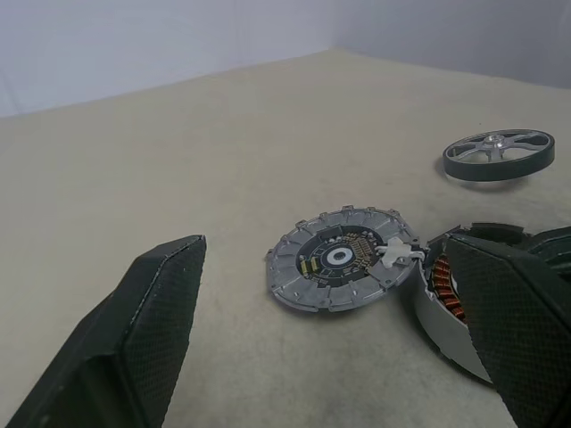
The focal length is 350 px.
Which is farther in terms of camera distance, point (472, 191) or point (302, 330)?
point (472, 191)

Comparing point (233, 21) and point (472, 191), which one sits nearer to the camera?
point (472, 191)

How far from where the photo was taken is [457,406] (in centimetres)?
14.0

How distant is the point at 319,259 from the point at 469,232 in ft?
0.284

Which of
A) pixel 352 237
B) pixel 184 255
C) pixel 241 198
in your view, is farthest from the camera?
pixel 241 198

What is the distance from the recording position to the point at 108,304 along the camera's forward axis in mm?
64

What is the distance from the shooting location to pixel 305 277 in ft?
0.633

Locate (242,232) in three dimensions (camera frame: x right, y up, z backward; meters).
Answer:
(-0.031, -0.011, -0.255)

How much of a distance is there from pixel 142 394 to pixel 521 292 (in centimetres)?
7.4

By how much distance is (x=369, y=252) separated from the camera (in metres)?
0.201

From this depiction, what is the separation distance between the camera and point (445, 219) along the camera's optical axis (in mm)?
242

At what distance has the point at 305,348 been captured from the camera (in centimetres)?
17.1

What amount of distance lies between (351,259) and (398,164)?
15.4 centimetres

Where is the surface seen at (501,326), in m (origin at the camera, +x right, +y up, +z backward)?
(0.046, -0.023, -0.074)

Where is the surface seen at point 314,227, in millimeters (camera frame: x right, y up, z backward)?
(19, -7, -231)

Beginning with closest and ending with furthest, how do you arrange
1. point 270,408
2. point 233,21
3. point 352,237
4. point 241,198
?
point 270,408 < point 352,237 < point 241,198 < point 233,21

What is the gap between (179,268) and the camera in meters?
0.081

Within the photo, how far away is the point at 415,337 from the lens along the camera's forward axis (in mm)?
171

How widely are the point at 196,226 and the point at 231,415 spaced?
15.1cm

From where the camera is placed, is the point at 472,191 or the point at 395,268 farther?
the point at 472,191

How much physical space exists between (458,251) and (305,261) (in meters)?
0.116

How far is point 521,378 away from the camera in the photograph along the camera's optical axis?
6.9 centimetres

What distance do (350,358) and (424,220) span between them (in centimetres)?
12.1
